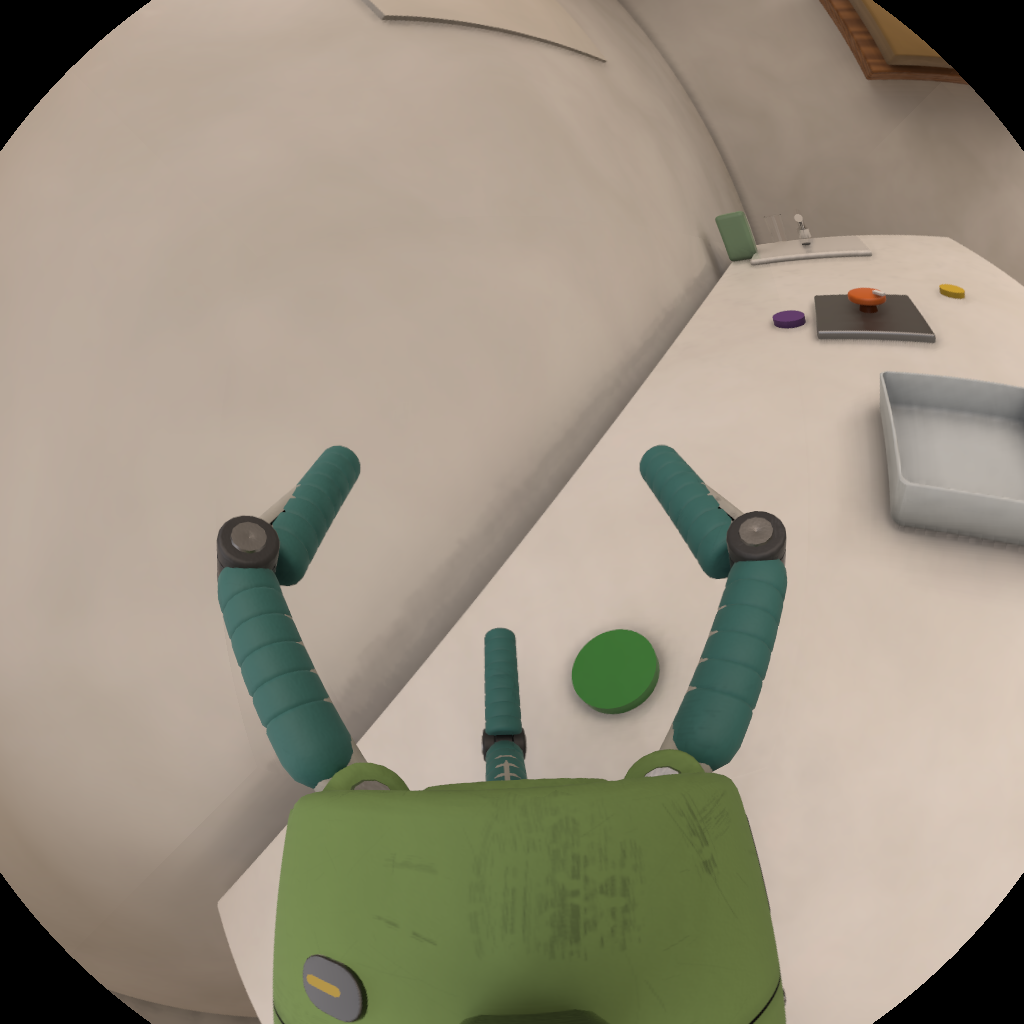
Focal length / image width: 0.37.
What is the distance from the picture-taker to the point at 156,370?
0.529 feet

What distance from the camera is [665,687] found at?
0.17 m

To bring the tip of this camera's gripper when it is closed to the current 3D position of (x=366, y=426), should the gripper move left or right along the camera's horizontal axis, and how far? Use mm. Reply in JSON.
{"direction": "left", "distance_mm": 110}

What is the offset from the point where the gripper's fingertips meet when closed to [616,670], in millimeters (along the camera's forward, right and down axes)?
(54, 60, 77)

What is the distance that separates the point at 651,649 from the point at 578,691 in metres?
0.04

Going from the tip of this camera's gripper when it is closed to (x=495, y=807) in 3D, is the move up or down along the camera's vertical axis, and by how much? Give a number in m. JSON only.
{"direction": "down", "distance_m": 0.022}

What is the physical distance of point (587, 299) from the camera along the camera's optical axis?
0.43m

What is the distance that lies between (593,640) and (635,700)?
0.153 feet

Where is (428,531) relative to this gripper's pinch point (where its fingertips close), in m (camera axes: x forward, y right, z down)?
(0.195, -0.069, 0.010)

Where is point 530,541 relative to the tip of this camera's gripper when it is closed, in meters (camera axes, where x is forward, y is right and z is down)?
(0.188, 0.020, 0.017)

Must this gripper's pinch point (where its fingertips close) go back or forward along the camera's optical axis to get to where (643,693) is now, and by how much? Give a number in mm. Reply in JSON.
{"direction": "forward", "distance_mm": 37}

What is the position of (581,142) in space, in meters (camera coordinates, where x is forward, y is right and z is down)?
(0.391, 0.112, -0.593)

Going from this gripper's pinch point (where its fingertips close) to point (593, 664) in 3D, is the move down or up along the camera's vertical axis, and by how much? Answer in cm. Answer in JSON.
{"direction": "down", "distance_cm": 7.7}

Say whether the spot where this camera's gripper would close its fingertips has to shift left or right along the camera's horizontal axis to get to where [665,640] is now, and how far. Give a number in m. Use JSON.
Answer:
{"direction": "right", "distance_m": 0.090}

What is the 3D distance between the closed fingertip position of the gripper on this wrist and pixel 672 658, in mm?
127

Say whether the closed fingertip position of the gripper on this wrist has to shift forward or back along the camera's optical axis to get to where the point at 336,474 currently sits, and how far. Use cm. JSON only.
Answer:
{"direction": "back", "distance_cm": 3.5}

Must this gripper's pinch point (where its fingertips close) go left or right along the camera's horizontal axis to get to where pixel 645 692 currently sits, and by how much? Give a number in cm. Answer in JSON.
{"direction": "right", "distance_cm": 7.1}

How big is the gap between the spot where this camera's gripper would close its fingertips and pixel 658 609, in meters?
0.13

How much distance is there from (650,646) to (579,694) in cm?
4.6

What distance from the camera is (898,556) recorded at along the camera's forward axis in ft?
0.43
